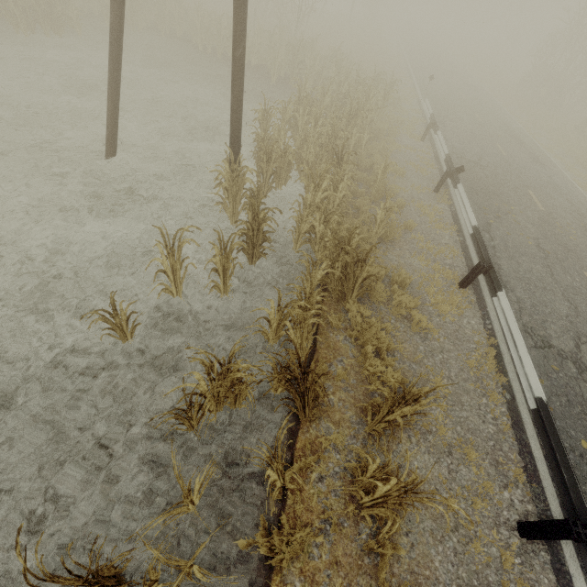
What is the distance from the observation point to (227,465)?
4320mm

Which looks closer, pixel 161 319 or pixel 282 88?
pixel 161 319

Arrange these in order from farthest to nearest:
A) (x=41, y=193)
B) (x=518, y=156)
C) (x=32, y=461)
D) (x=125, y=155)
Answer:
(x=518, y=156)
(x=125, y=155)
(x=41, y=193)
(x=32, y=461)

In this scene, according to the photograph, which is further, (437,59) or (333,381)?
(437,59)

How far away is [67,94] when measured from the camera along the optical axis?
10602 millimetres

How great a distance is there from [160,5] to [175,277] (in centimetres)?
2002

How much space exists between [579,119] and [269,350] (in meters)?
35.0

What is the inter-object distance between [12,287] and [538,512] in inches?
380

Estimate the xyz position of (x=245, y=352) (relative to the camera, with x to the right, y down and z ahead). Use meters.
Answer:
(-0.91, 1.11, 5.53)

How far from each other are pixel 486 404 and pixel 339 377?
285cm

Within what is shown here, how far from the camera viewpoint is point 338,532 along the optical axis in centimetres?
385

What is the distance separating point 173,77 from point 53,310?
13.3 metres

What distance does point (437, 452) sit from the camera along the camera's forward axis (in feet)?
15.6

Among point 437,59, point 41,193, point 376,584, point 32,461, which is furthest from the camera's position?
point 437,59

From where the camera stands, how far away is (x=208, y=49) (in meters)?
17.1

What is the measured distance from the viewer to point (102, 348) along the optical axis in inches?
200

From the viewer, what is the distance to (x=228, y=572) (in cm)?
361

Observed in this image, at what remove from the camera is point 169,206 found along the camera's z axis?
7.83 meters

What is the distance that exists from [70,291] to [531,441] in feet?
29.0

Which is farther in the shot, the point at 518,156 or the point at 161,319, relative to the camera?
the point at 518,156

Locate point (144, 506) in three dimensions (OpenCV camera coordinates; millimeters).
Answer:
(-1959, 2803, 3857)

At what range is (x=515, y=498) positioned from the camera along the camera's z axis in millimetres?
4539
